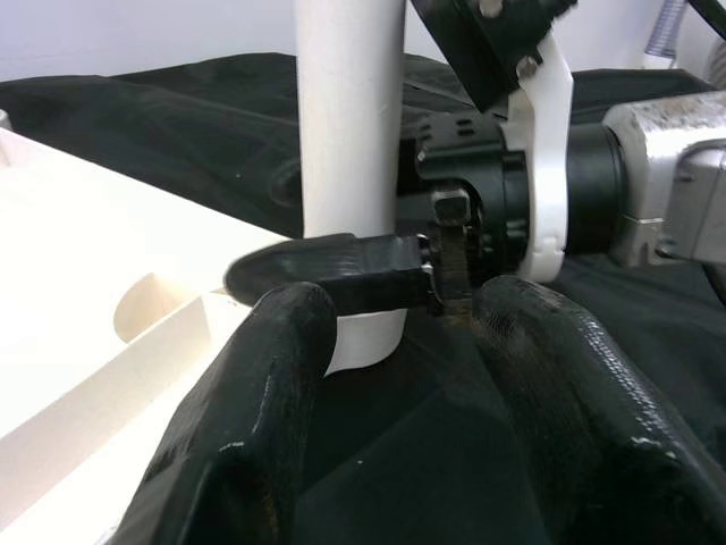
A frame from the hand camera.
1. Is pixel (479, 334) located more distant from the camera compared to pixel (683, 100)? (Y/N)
N
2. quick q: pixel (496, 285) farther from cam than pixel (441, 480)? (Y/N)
N
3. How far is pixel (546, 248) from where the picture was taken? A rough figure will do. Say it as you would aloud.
One hundred forty-seven millimetres
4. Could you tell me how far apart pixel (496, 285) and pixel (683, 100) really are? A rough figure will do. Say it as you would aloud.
Ninety-seven millimetres
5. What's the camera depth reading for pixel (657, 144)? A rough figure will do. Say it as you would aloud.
One hundred thirty-one millimetres
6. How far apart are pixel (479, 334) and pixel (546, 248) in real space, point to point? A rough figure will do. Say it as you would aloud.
Sixty-two millimetres
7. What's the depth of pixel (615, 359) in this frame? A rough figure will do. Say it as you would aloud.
Sixty-four millimetres
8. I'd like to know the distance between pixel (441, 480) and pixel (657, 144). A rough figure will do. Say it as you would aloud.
One hundred thirty-four millimetres
